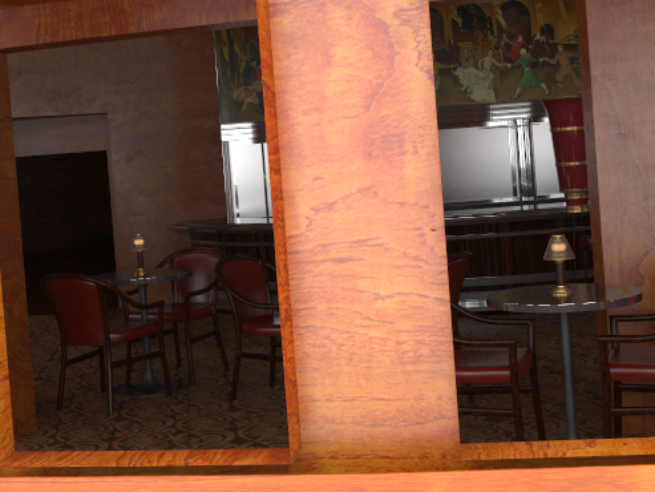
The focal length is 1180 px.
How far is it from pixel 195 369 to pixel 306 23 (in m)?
5.11

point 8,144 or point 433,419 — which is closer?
point 433,419

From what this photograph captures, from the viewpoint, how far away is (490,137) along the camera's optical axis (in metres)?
15.3

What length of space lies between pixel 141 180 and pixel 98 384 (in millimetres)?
6980

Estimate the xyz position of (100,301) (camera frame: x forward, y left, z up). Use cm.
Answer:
(662, 129, -31)

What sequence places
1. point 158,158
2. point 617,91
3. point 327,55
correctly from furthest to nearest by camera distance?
point 158,158 → point 617,91 → point 327,55

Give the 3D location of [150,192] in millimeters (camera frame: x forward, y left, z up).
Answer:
(14314, 2165, 657)

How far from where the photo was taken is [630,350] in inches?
204

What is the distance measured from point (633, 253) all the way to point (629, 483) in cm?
275

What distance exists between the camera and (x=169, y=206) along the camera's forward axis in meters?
14.4

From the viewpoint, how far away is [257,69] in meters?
14.6

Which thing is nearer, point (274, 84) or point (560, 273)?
point (274, 84)

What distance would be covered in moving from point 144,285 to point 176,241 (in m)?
7.16

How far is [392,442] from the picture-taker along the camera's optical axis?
3161 mm

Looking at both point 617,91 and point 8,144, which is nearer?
point 617,91

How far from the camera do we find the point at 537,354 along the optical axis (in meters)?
7.68

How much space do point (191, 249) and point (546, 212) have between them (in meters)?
5.01

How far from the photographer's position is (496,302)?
4.99 meters

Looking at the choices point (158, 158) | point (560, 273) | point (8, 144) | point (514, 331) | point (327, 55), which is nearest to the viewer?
point (327, 55)

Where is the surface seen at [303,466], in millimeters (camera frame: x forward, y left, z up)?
(3194, 66, -588)

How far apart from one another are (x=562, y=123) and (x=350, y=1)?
4864 mm

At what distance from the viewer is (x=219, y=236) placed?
44.8 ft

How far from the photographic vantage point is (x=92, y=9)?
18.9ft
